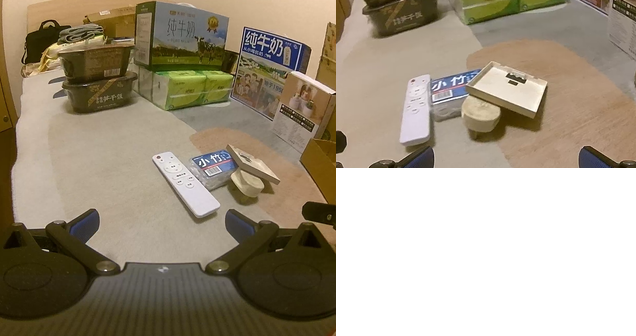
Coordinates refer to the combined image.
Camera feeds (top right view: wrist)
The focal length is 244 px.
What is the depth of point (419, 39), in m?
0.502
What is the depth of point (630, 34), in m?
0.363
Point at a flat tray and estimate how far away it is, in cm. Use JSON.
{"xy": [506, 87], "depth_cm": 30.9}
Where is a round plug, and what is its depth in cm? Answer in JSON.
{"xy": [481, 114], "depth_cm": 26.1}
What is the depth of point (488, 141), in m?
0.277
